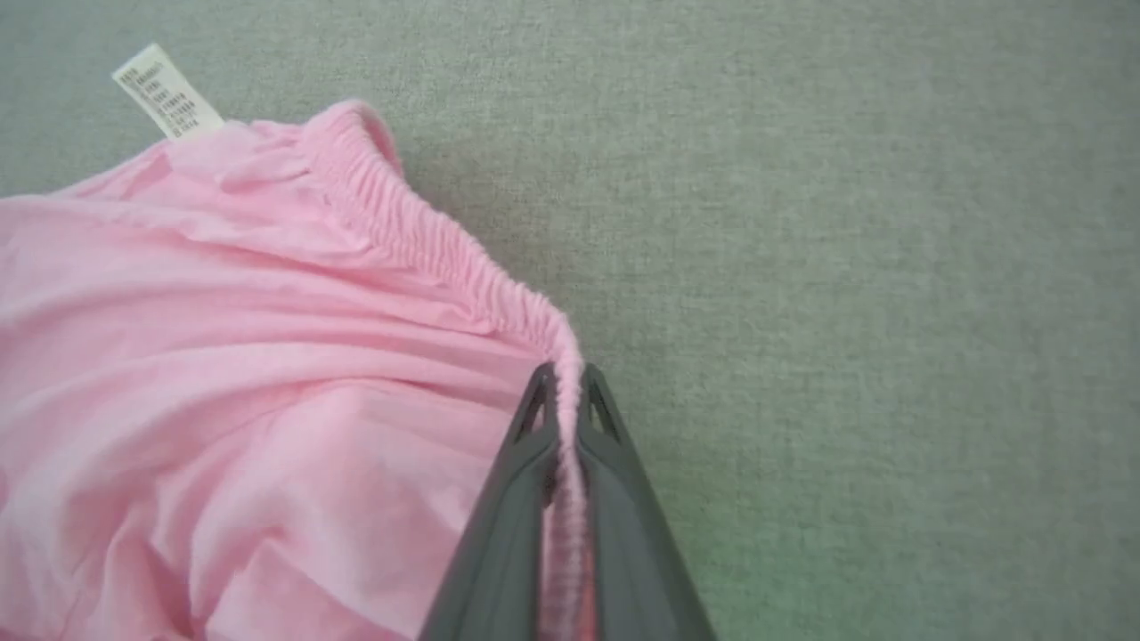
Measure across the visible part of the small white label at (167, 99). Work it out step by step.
Real size ≈ 2.1 cm
Endpoints: (149, 115), (188, 82)
Size in pixels = √((188 − 149)² + (115 − 82)²) = 51 px
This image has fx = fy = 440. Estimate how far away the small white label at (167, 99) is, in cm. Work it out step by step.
Depth = focal length × real size ÷ size in pixels = 440 × 2.1 ÷ 51 = 18.1 cm
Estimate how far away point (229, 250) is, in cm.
13.4
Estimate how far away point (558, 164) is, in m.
0.14
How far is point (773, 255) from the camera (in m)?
0.12
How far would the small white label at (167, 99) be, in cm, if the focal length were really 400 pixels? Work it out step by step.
Depth = focal length × real size ÷ size in pixels = 400 × 2.1 ÷ 51 = 16.5 cm
